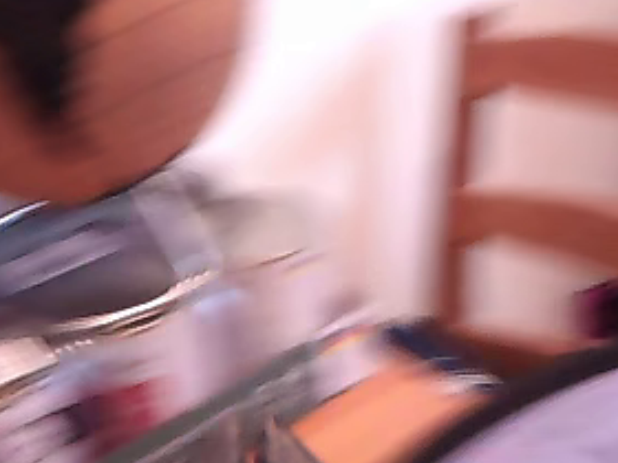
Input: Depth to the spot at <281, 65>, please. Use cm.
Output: ~86.7 centimeters
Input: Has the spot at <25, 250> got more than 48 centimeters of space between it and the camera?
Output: Yes
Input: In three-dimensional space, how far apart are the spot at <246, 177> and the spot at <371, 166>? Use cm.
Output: ~15.4 centimeters
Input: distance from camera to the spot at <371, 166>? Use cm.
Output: ~97.9 centimeters
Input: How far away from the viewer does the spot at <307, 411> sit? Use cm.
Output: ~66.8 centimeters
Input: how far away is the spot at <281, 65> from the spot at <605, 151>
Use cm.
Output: ~52.7 centimeters
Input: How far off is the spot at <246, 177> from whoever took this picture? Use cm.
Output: ~87.9 centimeters
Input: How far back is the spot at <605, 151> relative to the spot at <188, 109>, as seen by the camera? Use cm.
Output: ~71.9 centimeters
